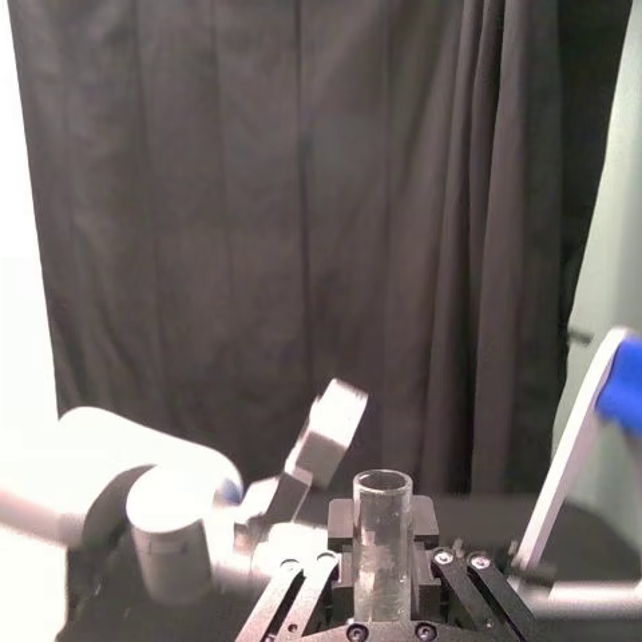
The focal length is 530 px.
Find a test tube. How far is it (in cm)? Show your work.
Pixel: (372, 549)
Edges: (353, 545), (409, 545)
Size in pixels = 409 - 353 = 56 px
Real size ~ 1.6 cm
Depth = focal length * real size / size in pixels = 530 * 1.6 / 56 = 15.1 cm
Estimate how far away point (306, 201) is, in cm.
117.3
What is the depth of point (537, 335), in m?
0.856
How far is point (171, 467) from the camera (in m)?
0.396
